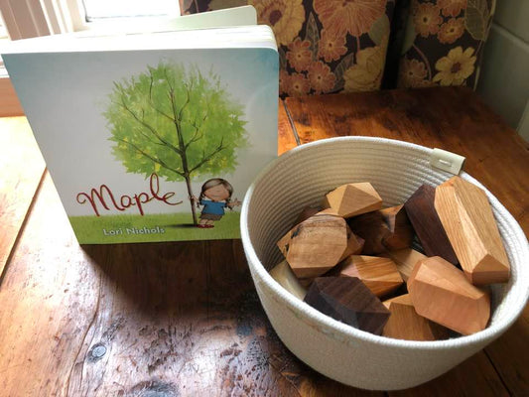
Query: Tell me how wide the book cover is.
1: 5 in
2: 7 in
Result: 2: 7 in
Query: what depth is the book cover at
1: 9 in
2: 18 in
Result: 2: 18 in
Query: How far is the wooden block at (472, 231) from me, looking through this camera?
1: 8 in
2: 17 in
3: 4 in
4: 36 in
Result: 2: 17 in
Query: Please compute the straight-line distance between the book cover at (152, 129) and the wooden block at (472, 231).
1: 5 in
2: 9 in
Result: 2: 9 in
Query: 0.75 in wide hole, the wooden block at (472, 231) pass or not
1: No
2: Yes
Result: 1: No
